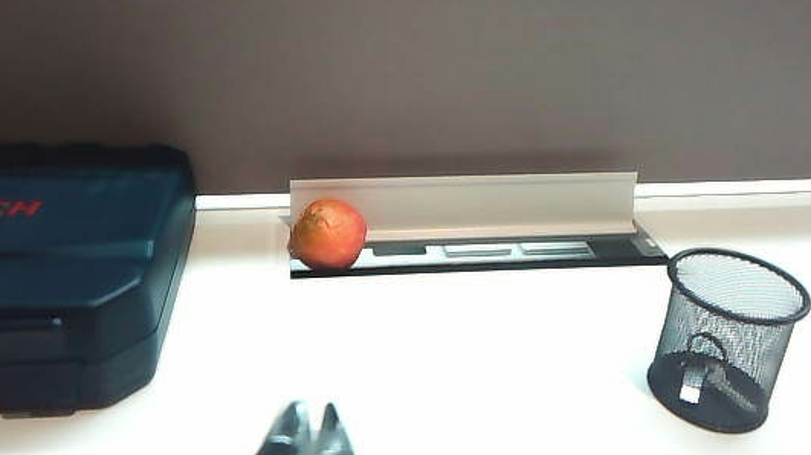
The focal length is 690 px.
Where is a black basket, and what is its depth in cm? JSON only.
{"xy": [710, 373], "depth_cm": 47.5}
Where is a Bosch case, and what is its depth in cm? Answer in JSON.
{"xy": [25, 287], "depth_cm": 46.4}
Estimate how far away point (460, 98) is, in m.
0.717
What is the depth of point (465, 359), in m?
0.545
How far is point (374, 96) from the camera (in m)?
0.706
